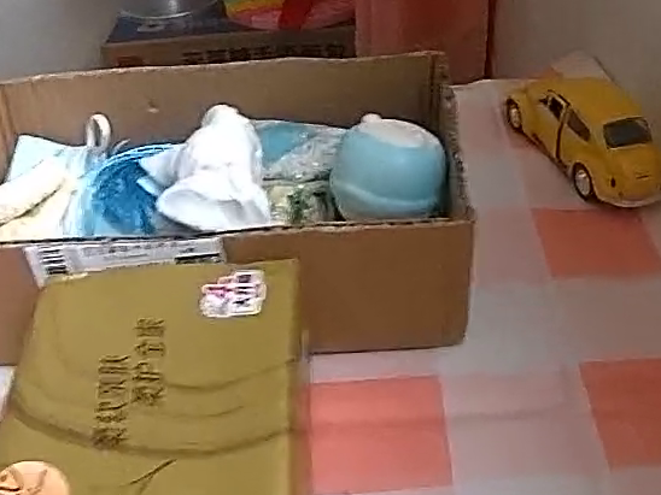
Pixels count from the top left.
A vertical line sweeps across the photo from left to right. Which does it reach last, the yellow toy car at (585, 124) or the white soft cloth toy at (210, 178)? The yellow toy car
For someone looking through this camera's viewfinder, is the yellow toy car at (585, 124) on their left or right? Right
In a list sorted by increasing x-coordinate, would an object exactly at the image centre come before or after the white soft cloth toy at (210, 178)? After
